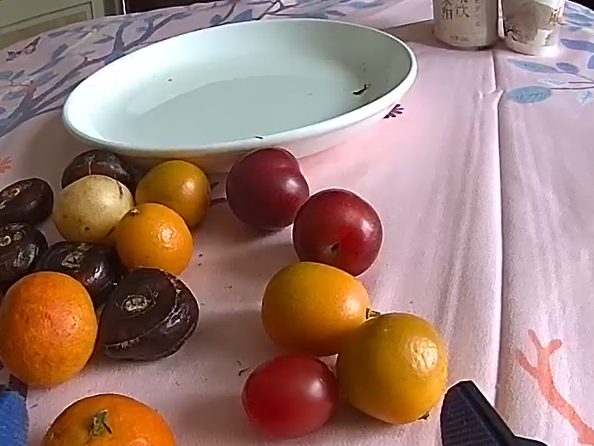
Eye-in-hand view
**Question:** After the wrist spins the camera 180 degrees about its viewing axis, where does the paper cup appear, left or right?
**Answer:** left

**Question:** Switching this landscape shot to portrait by rotating it 90 degrees to the left, is the paper cup above or below the pale yellow fruit at pixel 92,207?
**Answer:** above

**Question:** Sweeping your eyes across this photo in one direction, from which side, right or left, should you start so that the cherry tomato at pixel 289,395 is seen before the pale yellow fruit at pixel 92,207?
**Answer:** right

**Question:** Suppose the wrist-camera picture is spun 180 degrees. Of the paper cup or the pale yellow fruit at pixel 92,207, which ends up closer to the image's bottom?
**Answer:** the paper cup

